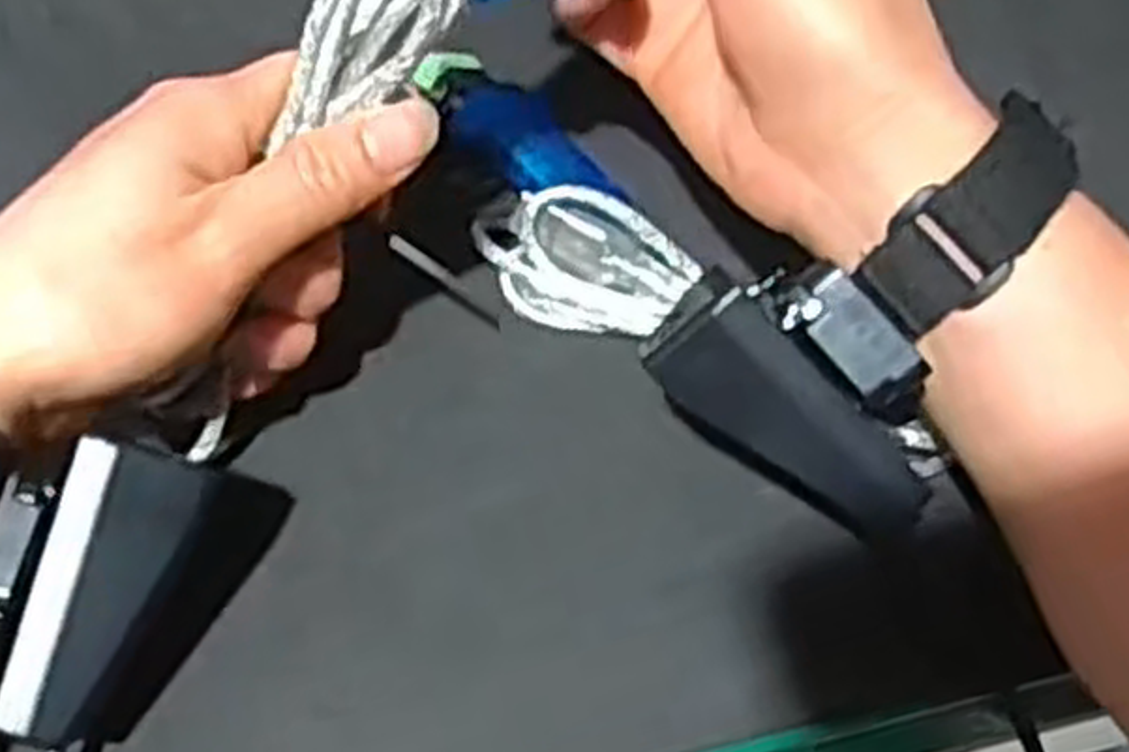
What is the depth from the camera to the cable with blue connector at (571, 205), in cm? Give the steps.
Opposite edges: (416, 78), (658, 329)
True size parallel to the image plane ≈ 10.2 cm
Size in the image = sqrt((658 - 416)^2 + (329 - 78)^2) = 349 px
Focal length ≈ 1410 px
Distance from the camera = focal length * true size / size in the image = 1410 * 10.2 / 349 = 41.2 cm
